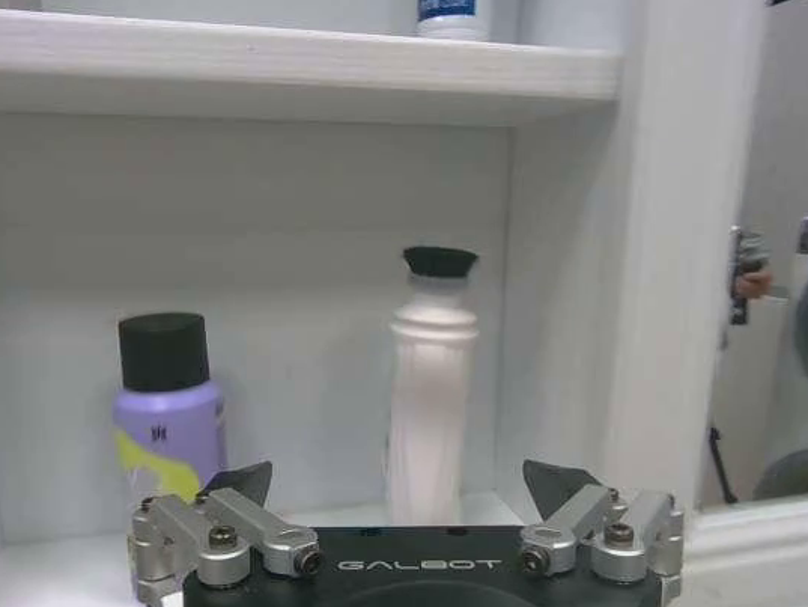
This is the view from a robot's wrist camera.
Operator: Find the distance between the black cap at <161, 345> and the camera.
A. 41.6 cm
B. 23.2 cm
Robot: B
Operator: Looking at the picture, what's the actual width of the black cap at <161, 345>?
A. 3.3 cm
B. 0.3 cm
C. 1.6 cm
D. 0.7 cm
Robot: A
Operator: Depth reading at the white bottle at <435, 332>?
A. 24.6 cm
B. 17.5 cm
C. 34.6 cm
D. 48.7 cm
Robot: A
